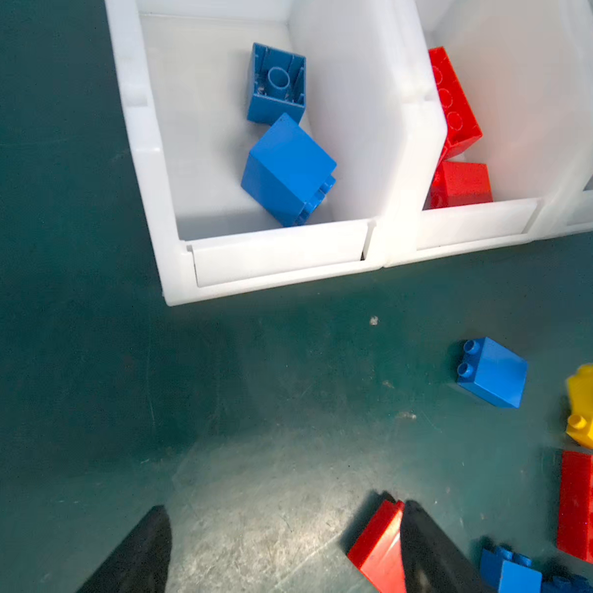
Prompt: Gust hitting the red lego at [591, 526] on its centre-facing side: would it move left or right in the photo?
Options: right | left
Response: right

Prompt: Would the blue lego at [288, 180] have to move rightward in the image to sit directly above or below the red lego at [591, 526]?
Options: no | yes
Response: yes

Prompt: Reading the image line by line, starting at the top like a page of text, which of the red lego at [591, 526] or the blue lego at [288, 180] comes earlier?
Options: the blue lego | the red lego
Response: the blue lego

